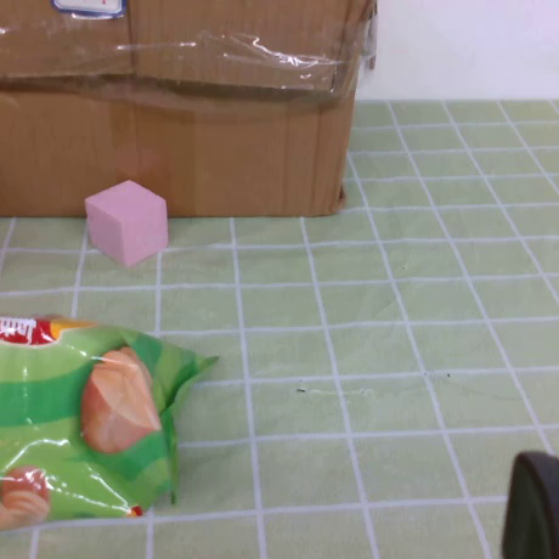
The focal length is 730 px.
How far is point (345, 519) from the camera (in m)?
0.339
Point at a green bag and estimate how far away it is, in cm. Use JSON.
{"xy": [5, 419], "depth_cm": 30.0}
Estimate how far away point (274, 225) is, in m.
0.509
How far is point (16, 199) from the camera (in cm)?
49.1
